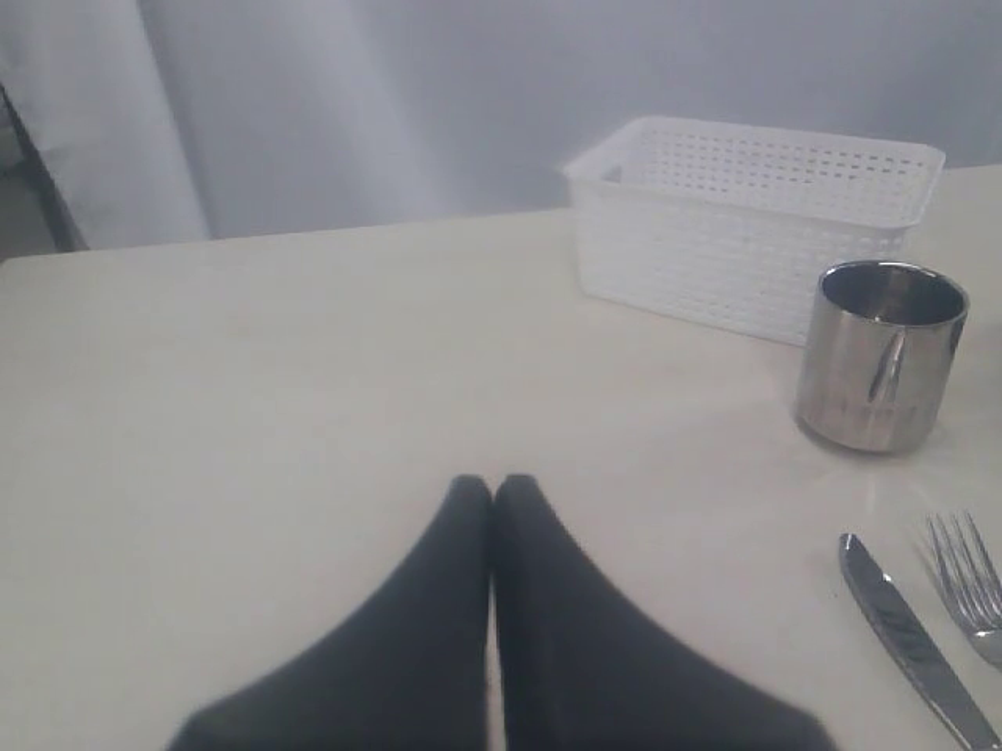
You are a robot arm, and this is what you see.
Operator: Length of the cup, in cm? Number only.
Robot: 9.7
